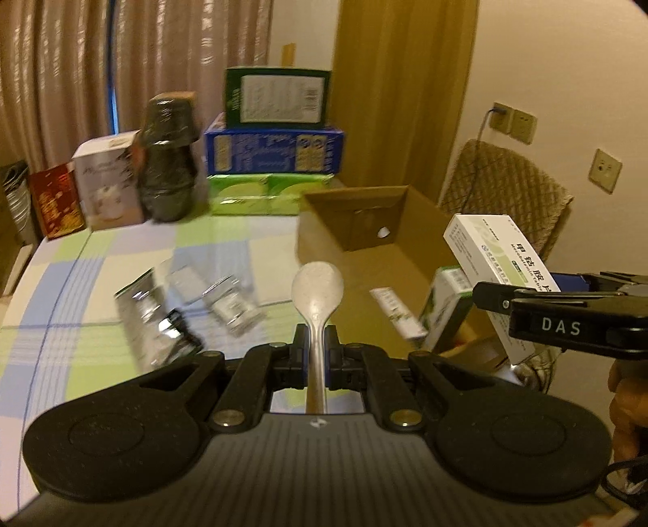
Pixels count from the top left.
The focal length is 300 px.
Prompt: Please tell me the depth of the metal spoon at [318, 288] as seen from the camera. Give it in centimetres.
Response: About 17.8 centimetres

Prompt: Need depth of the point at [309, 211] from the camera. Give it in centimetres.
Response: About 42.8 centimetres

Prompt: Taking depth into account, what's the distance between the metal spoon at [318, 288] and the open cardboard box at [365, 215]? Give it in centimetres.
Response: About 37.4 centimetres

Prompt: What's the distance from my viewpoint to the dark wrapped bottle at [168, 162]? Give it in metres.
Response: About 0.520 metres

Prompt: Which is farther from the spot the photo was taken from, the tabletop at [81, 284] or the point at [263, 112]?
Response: The point at [263, 112]

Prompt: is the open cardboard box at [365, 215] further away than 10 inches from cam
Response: Yes

